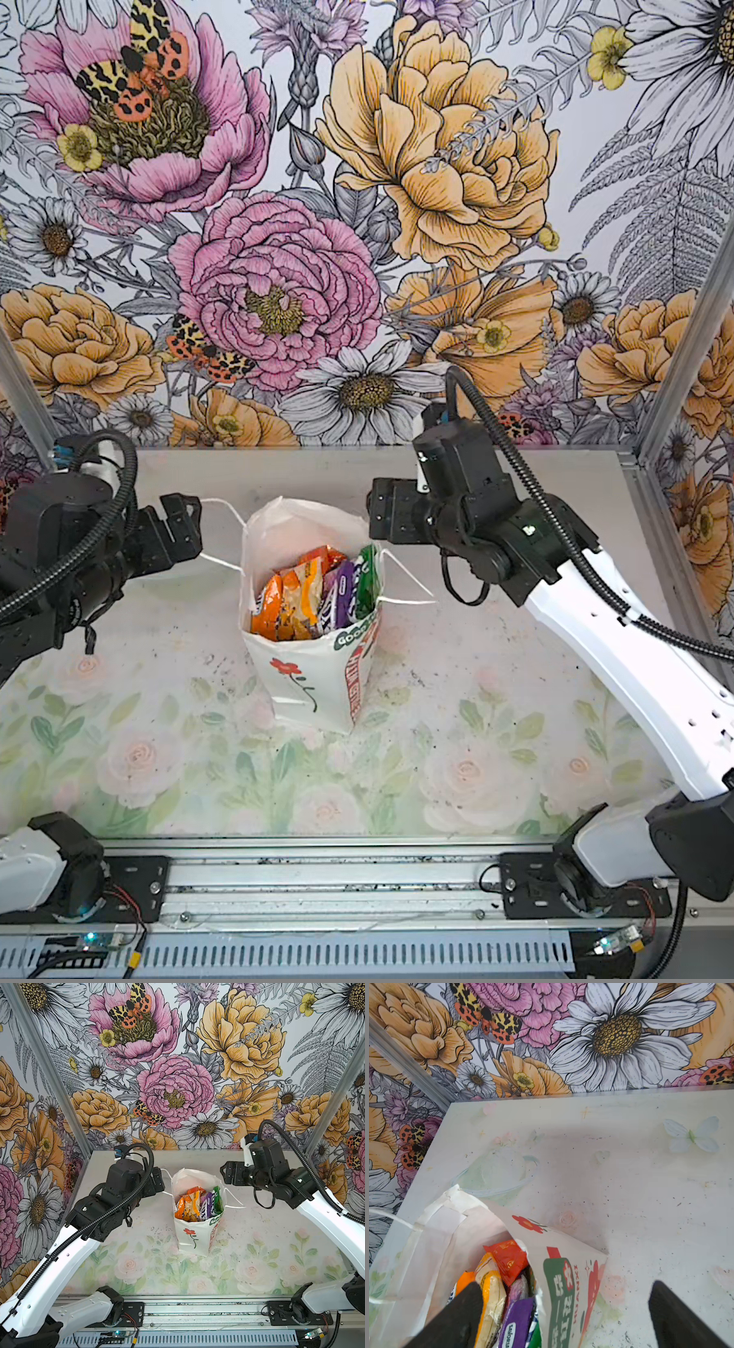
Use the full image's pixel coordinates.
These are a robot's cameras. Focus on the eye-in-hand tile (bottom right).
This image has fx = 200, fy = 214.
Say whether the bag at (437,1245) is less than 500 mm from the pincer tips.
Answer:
yes
